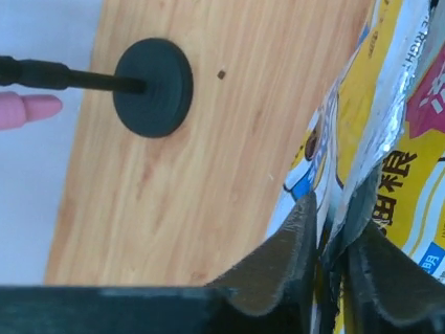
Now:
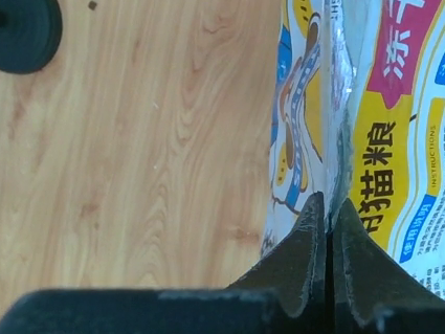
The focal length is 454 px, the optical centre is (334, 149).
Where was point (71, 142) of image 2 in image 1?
[189, 208]
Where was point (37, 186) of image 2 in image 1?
[154, 248]
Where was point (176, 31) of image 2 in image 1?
[298, 103]
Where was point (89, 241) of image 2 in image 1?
hidden
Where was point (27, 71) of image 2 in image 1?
[158, 136]
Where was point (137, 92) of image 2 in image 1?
[255, 162]
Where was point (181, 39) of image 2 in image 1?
[302, 110]
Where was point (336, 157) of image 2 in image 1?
moved
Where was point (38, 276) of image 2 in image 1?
out of view
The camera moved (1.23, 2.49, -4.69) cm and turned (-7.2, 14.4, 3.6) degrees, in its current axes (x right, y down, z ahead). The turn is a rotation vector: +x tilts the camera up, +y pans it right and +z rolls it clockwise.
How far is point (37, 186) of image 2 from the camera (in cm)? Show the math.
In image 1: (154, 248)
Lens distortion: small
Without the rotation = (154, 248) rotated by (7.2, -14.4, -3.6) degrees = (16, 215)
Shift in y = 215 − 186 = 29 px
Pixels from centre = 215 − 149 = 66 px
Depth = (focal length × move down − pixels from centre × move ahead) ÷ shift = (454 × 2.49 − 66 × (-4.69)) ÷ 29 = (1130.46 − (-309.54)) ÷ 29 = 1440 ÷ 29 = 49.7 cm
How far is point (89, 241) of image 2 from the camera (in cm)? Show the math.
In image 1: hidden, so can't triangulate
Depth by eye ≈ 50.0 cm
